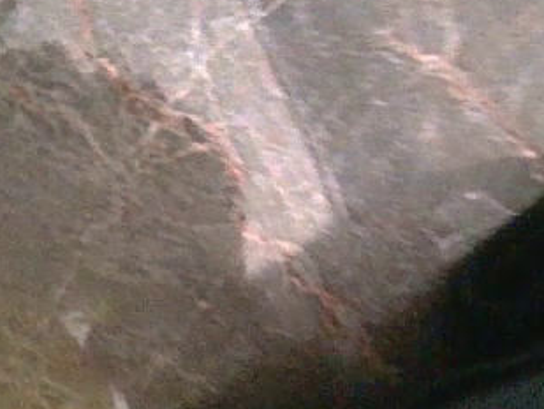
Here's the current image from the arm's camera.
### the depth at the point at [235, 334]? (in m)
0.100

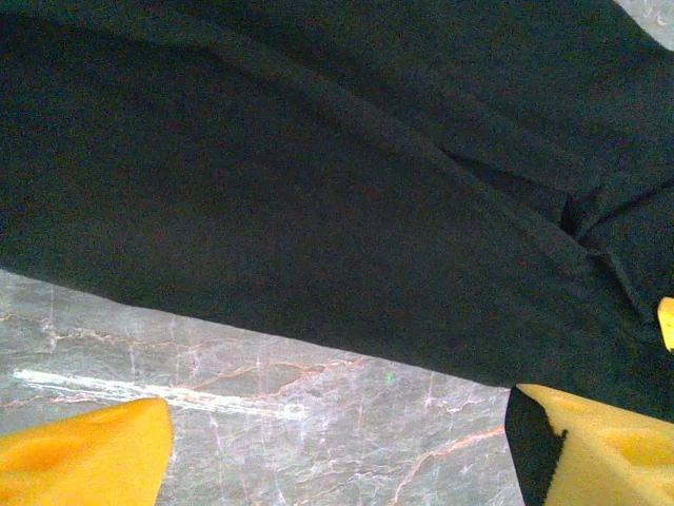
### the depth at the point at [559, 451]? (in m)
0.077

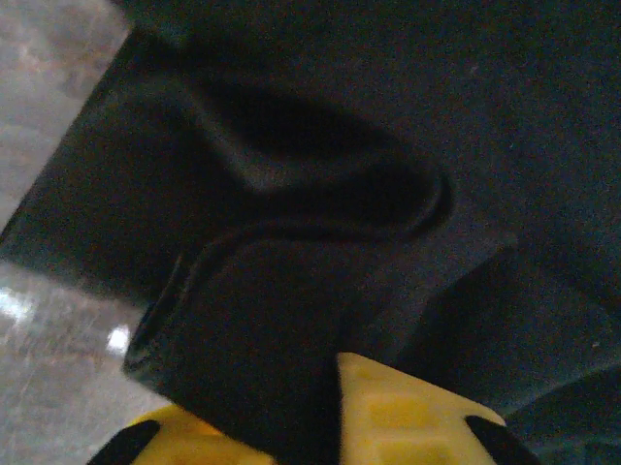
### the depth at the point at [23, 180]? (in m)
0.072

